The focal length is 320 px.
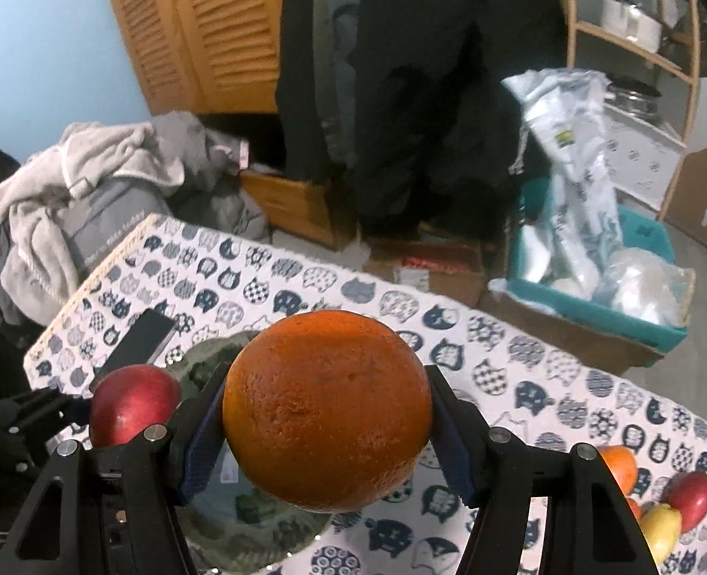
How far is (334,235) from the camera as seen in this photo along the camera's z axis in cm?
89.3

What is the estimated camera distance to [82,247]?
439 mm

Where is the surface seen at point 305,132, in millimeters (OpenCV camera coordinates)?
(-87, -295, 559)

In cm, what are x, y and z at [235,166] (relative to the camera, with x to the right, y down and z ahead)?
(-35.0, -36.6, 87.3)

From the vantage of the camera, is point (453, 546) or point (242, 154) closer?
point (453, 546)

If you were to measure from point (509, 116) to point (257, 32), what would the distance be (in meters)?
0.534

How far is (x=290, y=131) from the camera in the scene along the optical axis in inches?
22.69

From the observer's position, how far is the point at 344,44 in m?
0.388

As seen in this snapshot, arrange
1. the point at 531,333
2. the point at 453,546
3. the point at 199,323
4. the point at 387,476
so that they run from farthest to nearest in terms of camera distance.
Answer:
the point at 531,333, the point at 199,323, the point at 453,546, the point at 387,476

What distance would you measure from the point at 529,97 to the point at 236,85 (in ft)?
2.173

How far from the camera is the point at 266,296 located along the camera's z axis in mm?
403

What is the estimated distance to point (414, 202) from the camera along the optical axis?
57.5cm

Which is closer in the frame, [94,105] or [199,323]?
[199,323]

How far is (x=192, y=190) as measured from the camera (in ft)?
2.490

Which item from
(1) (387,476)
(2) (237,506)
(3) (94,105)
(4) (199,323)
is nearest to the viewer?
(1) (387,476)

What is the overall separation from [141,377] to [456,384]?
259 millimetres

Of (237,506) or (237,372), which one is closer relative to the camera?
(237,372)

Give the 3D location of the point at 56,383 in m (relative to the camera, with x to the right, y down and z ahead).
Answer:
(-0.447, 0.148, 0.318)

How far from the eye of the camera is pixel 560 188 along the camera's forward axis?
0.383m

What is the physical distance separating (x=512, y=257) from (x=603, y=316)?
0.558ft

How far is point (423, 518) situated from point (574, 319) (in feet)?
1.131

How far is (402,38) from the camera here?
1.104 feet

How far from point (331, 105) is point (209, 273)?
34.3cm
